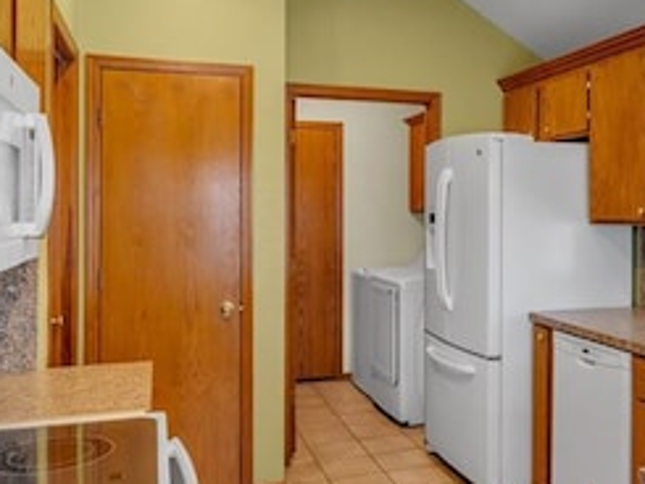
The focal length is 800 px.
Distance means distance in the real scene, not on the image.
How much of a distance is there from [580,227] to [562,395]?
85 cm

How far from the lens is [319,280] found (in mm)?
6408

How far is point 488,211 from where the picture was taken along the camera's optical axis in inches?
141

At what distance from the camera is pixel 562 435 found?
3.33 metres

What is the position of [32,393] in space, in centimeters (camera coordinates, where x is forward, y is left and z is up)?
(236, 75, -40)

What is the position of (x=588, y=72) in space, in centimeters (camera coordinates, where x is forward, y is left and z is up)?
(361, -127, 81)

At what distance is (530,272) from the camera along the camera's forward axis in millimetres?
3623

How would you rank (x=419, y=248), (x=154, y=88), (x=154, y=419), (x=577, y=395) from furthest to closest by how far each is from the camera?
(x=419, y=248)
(x=154, y=88)
(x=577, y=395)
(x=154, y=419)

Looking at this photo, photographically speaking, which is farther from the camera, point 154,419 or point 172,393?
point 172,393

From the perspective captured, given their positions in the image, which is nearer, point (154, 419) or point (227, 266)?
point (154, 419)

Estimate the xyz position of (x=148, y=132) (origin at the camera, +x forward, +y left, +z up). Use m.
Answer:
(3.82, 0.76, 0.50)

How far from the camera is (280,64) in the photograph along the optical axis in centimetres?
389

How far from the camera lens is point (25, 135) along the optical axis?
1622 mm

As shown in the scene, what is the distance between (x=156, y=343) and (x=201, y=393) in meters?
0.31

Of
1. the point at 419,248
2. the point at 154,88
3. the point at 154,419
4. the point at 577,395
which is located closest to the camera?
the point at 154,419

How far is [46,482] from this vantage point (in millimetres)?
1620

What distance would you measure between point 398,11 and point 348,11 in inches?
11.1

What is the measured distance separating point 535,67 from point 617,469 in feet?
7.23

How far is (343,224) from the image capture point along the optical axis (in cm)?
643

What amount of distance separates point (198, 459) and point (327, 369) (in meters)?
2.63

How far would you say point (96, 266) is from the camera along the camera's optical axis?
3.78 m

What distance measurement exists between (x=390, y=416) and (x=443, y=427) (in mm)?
1113

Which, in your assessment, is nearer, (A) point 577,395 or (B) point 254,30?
(A) point 577,395
